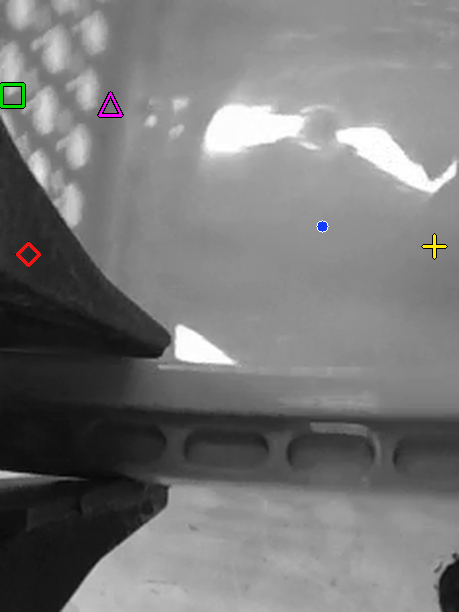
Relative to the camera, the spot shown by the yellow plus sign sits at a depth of 11 in.
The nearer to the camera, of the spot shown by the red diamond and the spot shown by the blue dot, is the spot shown by the red diamond.
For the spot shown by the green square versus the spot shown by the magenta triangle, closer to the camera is the spot shown by the green square.
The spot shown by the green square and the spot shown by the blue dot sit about 4 in from each other.
